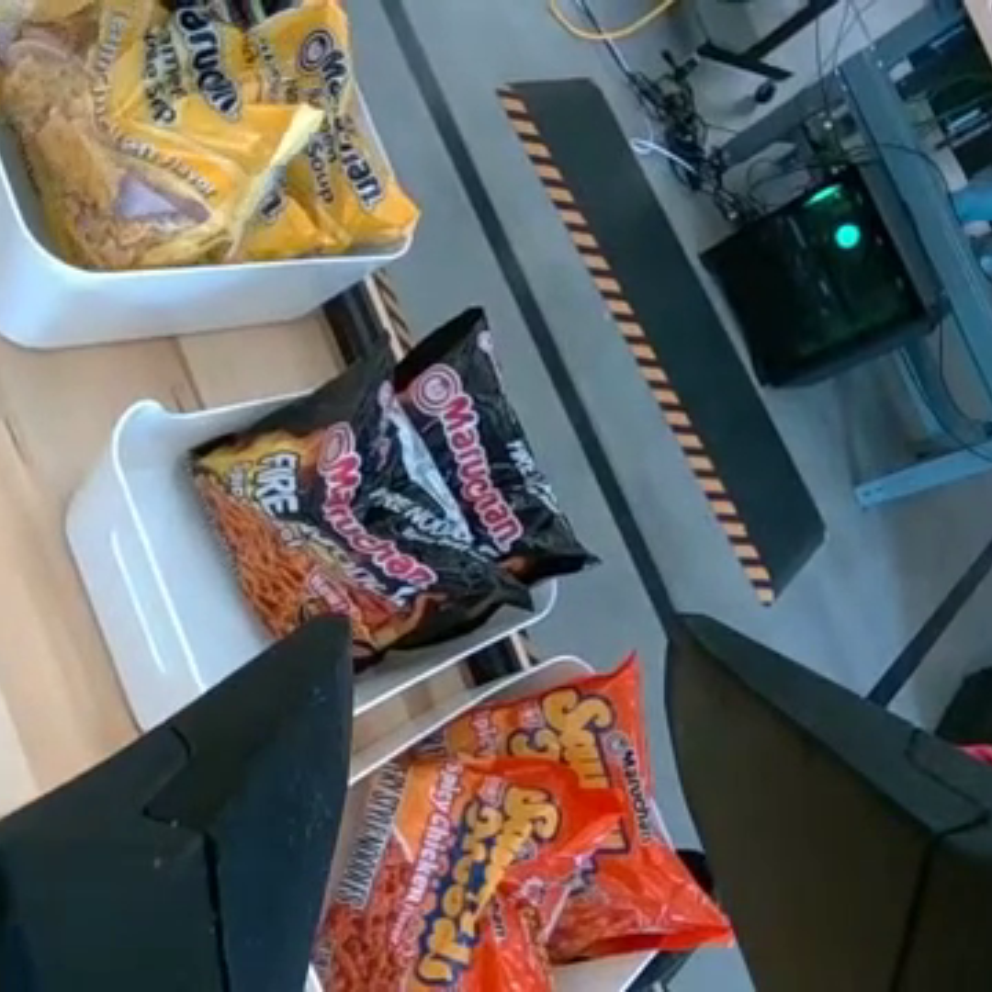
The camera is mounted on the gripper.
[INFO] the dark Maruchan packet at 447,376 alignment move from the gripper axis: Left 0.7 centimeters / down 3.1 centimeters.
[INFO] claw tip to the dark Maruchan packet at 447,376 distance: 28.9 centimeters.
